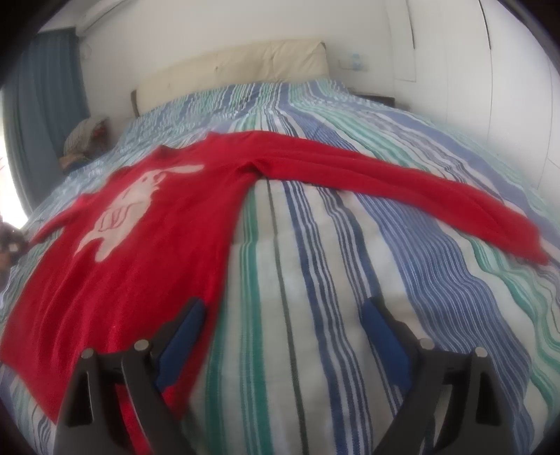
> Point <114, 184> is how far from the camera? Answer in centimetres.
Estimated at 31.3 centimetres.
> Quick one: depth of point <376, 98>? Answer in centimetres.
117.6 centimetres from the camera.
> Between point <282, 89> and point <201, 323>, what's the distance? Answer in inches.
It's about 56.9 inches.
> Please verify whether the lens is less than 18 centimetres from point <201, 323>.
yes
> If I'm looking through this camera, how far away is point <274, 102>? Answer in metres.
Point <274, 102> sits about 0.982 metres away.
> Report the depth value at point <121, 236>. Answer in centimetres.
I'd estimate 17.8 centimetres.
